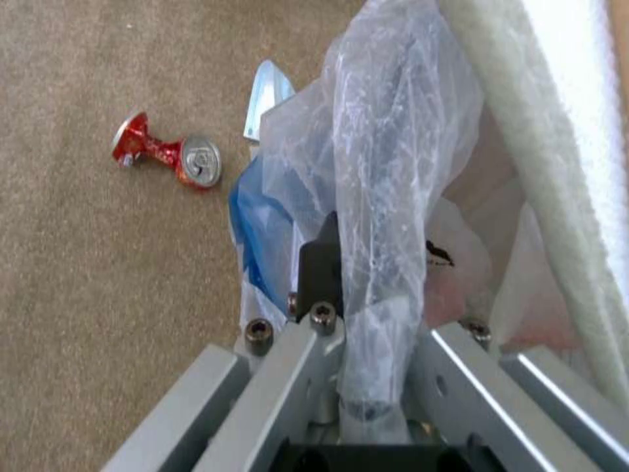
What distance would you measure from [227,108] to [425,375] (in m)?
0.470

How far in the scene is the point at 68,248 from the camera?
366mm

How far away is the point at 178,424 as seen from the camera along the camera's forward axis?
2.62 inches

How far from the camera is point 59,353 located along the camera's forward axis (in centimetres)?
33.3

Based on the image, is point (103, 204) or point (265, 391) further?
point (103, 204)

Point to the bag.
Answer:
(393,164)

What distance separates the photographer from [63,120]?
41.1cm

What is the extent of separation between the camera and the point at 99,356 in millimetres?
342

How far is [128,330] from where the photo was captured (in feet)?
1.172

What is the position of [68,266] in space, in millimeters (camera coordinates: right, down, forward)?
(-280, 23, 360)

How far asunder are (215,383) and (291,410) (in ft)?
0.062

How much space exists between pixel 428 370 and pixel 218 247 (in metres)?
0.360

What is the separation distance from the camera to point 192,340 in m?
0.372

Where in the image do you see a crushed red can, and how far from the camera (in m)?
(167, 151), 0.410 m

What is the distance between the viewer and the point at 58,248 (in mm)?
364

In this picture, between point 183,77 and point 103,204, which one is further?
point 183,77

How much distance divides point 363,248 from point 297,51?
1.829 ft

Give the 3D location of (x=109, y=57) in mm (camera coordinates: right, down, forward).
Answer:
(-298, -198, 459)

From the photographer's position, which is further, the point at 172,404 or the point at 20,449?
the point at 20,449
